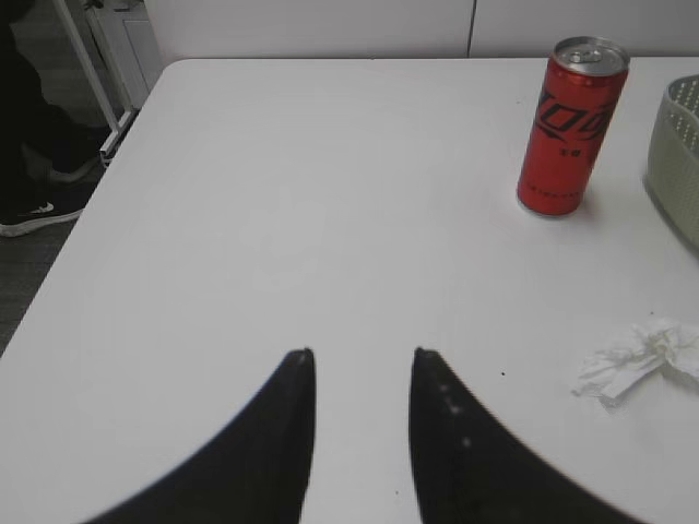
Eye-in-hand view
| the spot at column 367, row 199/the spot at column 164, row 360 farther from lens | the spot at column 367, row 199 |
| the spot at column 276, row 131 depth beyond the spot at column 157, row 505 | 50 cm |
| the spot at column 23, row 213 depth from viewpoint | 153 cm |
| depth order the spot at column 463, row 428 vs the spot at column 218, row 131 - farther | the spot at column 218, row 131 |
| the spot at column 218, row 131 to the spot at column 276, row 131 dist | 6 cm |
